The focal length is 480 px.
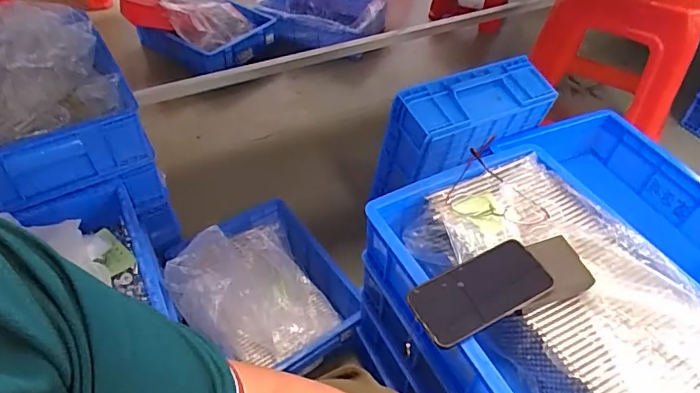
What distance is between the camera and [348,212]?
127.9 cm

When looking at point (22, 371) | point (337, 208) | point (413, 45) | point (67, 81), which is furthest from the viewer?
point (413, 45)

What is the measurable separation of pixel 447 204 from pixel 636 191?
53.4 centimetres

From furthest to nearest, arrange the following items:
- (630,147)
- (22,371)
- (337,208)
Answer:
1. (337,208)
2. (630,147)
3. (22,371)

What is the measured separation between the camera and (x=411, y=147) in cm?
86.3

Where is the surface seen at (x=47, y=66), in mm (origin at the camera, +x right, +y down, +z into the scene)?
(-499, -215, 792)

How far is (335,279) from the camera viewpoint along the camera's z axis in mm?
885

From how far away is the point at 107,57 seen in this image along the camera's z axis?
2.688 ft

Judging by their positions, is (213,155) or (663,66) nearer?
(663,66)

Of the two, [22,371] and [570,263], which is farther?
[570,263]

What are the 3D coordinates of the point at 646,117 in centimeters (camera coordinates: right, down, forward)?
(70.7, -18.8, 114.3)

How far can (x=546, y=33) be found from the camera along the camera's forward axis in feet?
4.036

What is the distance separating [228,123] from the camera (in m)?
1.523

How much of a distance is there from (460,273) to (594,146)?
2.029ft

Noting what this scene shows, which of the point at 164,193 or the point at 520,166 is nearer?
the point at 520,166

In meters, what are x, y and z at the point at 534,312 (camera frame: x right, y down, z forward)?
(0.215, 0.135, 0.559)

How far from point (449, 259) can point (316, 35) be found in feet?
3.764

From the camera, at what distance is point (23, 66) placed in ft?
2.489

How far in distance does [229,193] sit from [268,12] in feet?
2.111

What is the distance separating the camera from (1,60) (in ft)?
2.532

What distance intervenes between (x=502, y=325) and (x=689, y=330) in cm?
20.0

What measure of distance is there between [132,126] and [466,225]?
1.760 feet

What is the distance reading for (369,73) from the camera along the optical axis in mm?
1809
